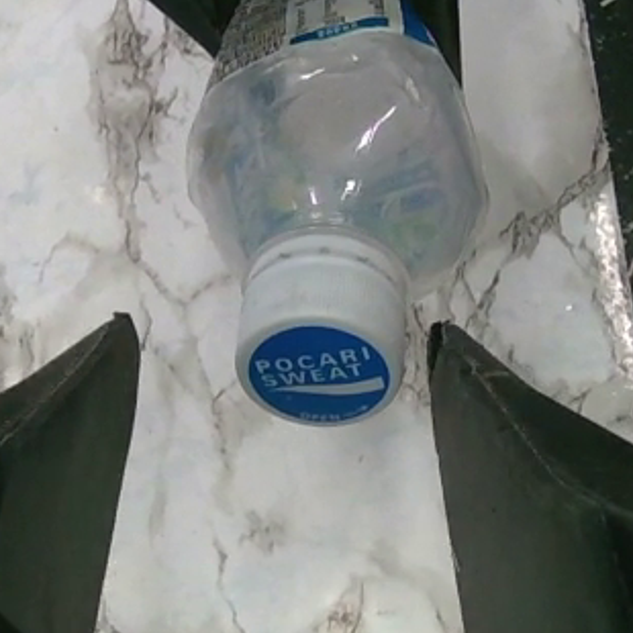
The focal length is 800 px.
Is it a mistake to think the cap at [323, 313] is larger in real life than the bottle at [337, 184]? yes
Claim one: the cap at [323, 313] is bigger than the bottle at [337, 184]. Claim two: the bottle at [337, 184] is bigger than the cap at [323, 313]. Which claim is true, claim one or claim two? claim two
